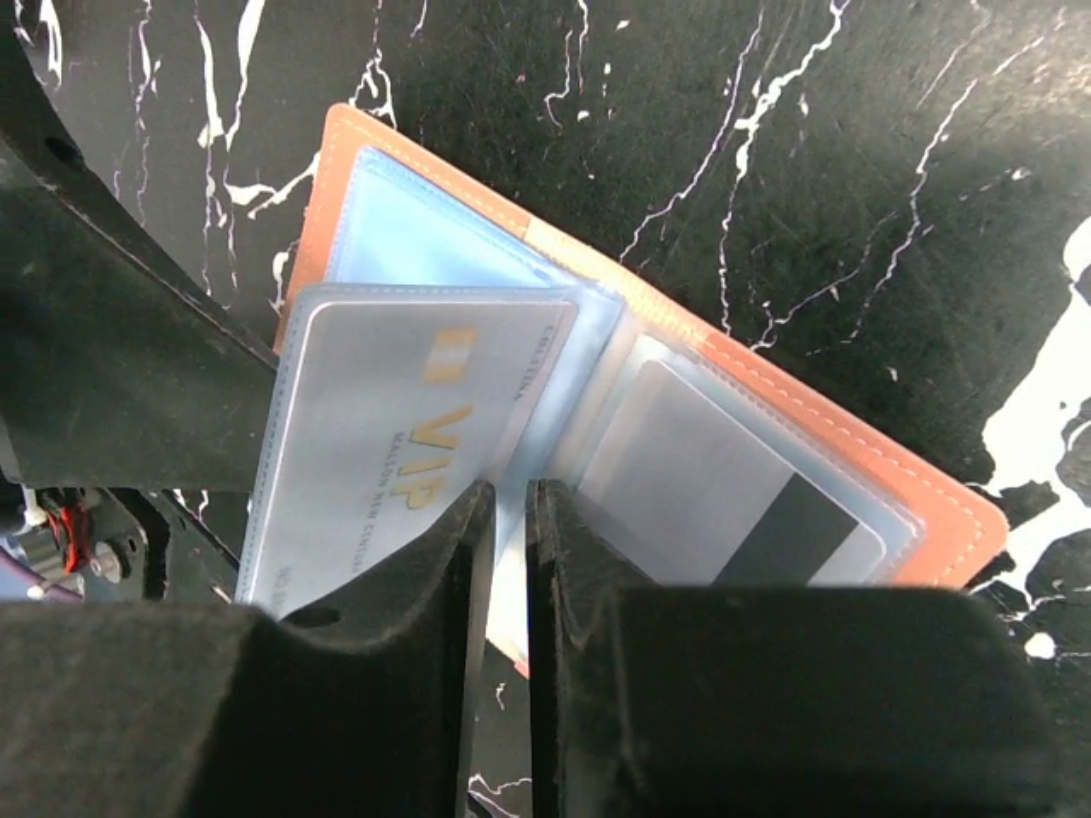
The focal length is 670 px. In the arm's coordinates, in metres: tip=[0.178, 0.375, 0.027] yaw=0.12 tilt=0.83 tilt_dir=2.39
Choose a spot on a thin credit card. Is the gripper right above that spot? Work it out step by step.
Thin credit card: pixel (406, 392)
Spot straight below the gripper: (511, 490)
Gap right in the picture ≈ 0.001 m
Gap up in the picture ≈ 0.029 m
Picture right, in the arm's axes = (cos(yaw), sin(yaw)) = (cos(0.12), sin(0.12)) = (0.993, 0.120)
Picture up, in the arm's axes = (-sin(yaw), cos(yaw)) = (-0.120, 0.993)
Move = gap right × picture right + gap up × picture up = 0.001 × (0.993, 0.120) + 0.029 × (-0.120, 0.993) = (-0.002, 0.029) m
Target = tip + move = (0.178, 0.375) + (-0.002, 0.029) = (0.176, 0.404) m
Length of the move = √((-0.002)² + 0.029²) = 0.029 m
Lined up (within 0.02 m)? 0.029 ≥ 0.02, so no
